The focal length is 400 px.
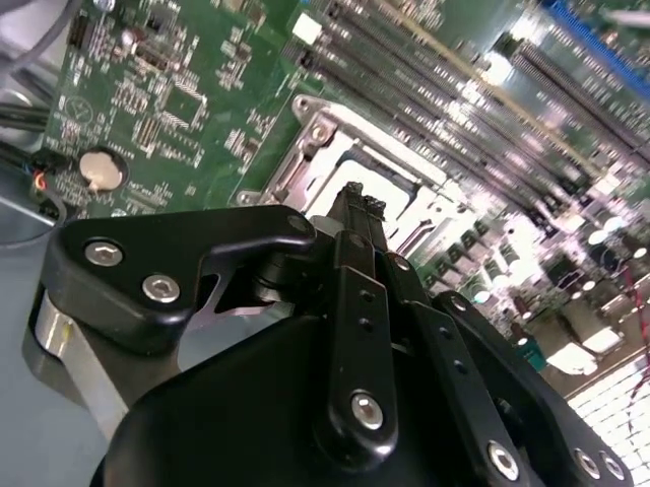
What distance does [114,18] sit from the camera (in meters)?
0.16

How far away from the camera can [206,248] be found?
0.286ft

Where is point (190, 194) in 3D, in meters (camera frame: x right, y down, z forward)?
(-0.067, -0.024, 0.204)

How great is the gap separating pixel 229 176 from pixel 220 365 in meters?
0.14

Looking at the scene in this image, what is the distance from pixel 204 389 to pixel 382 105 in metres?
0.15

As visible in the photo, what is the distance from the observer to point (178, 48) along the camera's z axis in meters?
0.17

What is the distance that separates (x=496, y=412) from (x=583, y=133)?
0.521 ft

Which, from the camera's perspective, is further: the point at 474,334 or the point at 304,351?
the point at 474,334

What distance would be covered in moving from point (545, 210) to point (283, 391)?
0.18 m

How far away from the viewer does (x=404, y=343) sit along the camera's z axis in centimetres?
9.5

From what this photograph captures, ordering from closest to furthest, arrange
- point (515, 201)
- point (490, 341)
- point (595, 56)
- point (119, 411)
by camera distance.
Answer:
point (119, 411)
point (490, 341)
point (595, 56)
point (515, 201)

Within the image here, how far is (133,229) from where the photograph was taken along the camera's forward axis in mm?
81

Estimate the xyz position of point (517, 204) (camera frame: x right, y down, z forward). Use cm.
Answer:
(9.6, -1.8, 19.8)

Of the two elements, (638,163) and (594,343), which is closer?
(638,163)

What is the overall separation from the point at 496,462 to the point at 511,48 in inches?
6.15

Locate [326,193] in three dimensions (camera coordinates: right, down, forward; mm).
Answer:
(2, -23, 193)

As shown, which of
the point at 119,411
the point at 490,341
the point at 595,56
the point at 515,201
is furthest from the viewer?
the point at 515,201

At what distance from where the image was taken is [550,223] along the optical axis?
19.3 cm

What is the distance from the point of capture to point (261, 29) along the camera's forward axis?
16.3 cm

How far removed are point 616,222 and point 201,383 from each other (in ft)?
0.70

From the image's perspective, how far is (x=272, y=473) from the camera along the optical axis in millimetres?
55

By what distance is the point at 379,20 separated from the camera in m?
0.16
